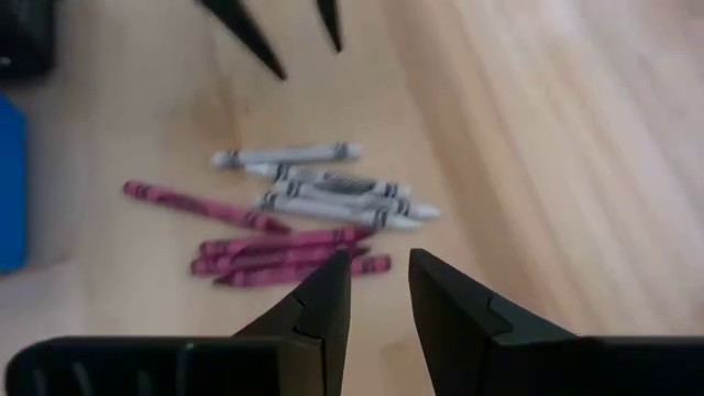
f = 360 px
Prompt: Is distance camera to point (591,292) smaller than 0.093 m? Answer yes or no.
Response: No

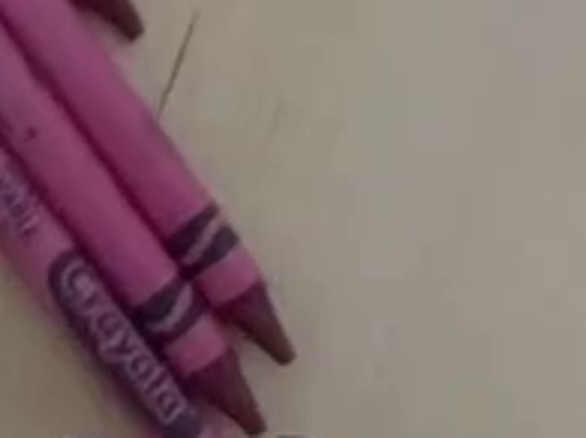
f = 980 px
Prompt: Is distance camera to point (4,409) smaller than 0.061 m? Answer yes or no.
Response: No

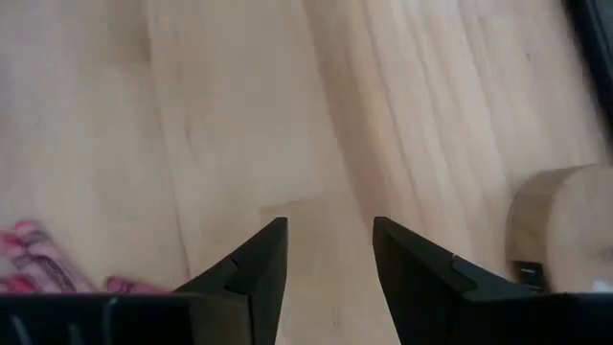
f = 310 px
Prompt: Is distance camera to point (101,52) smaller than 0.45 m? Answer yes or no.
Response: Yes

